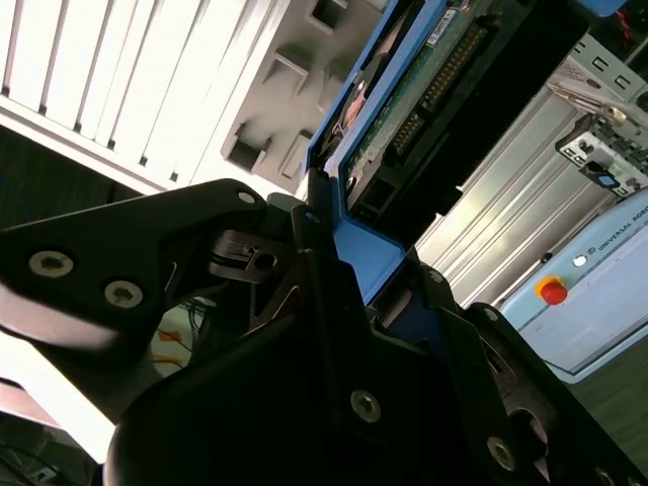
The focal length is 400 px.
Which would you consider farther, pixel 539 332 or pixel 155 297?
pixel 539 332

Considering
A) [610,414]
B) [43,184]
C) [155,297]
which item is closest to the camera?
[155,297]

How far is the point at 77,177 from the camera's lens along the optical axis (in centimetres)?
136.1

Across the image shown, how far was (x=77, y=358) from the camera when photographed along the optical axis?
67mm

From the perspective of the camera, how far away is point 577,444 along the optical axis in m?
0.089

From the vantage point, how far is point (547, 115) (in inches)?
17.57

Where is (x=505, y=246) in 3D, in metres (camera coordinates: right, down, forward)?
(0.246, 0.008, 0.537)

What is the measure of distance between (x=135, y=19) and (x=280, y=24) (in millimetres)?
150

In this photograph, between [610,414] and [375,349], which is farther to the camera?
[610,414]

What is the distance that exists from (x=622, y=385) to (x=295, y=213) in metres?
2.480

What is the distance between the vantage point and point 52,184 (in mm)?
1377

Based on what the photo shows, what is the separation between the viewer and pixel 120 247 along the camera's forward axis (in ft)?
0.254

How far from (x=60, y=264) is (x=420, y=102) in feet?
0.330

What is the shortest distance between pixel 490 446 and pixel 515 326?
1.775ft

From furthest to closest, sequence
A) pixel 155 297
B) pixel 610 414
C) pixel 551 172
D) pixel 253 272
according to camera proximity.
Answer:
pixel 610 414 > pixel 551 172 > pixel 253 272 > pixel 155 297

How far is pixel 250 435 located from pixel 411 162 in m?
0.091

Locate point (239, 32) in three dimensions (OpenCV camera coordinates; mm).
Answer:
(-86, -214, 410)

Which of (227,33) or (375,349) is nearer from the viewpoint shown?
(375,349)

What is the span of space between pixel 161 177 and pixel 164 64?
0.439 feet

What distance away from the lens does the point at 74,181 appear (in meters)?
1.370

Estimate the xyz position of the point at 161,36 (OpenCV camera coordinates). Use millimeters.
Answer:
(-168, -212, 413)

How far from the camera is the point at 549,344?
58.0 centimetres

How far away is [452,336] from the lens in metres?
0.096
